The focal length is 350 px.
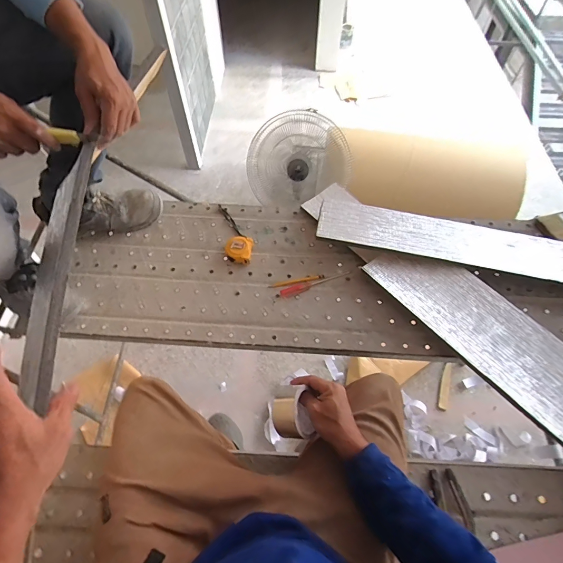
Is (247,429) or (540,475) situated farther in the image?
(247,429)

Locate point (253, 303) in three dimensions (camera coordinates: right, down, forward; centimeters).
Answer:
(-6.8, 5.5, 85.6)

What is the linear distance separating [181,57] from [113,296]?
7.052 ft

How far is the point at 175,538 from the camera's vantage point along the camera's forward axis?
0.503 meters

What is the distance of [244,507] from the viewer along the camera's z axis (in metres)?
0.540

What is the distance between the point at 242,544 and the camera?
18.07 inches

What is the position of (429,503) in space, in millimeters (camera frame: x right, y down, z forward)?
(206, 309, 489)

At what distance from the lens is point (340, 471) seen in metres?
0.572

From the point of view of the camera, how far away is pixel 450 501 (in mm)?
629

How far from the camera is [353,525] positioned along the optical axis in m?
0.520

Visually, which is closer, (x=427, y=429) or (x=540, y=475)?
(x=540, y=475)

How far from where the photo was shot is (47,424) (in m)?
0.376

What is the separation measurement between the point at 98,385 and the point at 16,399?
5.959ft

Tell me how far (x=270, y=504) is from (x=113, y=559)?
224mm

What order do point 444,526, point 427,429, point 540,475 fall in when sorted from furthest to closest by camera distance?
point 427,429 > point 540,475 > point 444,526

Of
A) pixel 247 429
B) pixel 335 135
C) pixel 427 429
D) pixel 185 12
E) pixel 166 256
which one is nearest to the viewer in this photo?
pixel 166 256

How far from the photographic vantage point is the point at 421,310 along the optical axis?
2.558ft

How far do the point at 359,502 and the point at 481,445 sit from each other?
4.984ft

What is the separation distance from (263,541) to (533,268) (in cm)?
78.9

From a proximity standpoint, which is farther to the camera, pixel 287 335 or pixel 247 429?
pixel 247 429

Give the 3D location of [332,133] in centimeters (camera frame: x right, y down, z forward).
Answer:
(21.8, -63.5, 150.2)

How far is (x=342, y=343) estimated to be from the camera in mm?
798

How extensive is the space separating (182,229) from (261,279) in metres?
0.273
